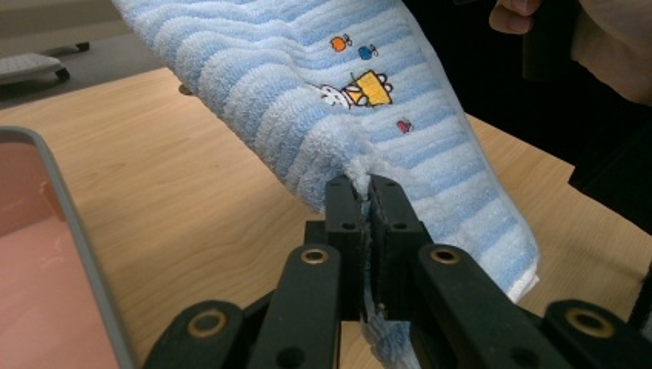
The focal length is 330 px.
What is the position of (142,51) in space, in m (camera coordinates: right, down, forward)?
(-1.008, -0.730, 1.813)

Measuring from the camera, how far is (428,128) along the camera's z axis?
0.573 ft

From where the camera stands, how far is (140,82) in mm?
466

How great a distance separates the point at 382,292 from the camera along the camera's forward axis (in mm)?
82

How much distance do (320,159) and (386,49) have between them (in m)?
0.107

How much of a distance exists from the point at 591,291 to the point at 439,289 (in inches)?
11.38

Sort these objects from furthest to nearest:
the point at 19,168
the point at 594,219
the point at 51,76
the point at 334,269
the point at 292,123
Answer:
the point at 51,76
the point at 594,219
the point at 19,168
the point at 292,123
the point at 334,269

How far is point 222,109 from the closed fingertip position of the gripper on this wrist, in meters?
0.073

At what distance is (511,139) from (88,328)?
1.518 feet

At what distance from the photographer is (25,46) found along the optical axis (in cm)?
109.8

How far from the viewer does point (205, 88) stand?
0.477ft

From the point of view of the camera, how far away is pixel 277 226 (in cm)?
29.6

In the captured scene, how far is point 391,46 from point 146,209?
0.250m

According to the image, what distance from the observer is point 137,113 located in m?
0.411

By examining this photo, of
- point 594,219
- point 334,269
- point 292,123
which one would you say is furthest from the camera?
point 594,219

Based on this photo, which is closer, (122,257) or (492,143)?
(122,257)

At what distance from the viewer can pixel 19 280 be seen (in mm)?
244

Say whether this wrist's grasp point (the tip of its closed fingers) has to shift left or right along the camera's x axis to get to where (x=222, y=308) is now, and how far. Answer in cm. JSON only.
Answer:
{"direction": "left", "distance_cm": 2.8}

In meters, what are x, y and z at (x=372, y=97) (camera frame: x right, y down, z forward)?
(0.025, -0.047, 0.179)

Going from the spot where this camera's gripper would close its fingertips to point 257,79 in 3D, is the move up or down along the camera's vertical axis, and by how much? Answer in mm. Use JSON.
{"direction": "up", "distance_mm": 50}

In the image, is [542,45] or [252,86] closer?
[252,86]

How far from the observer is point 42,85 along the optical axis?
1511 mm

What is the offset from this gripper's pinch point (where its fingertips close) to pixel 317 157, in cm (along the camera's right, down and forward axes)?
(-1.3, -1.7, 0.7)

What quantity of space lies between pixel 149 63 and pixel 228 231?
1790mm

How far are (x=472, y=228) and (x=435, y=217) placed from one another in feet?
0.068

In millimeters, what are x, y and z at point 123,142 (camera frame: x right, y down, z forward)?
(-225, -47, 369)

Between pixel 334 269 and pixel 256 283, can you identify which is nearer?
pixel 334 269
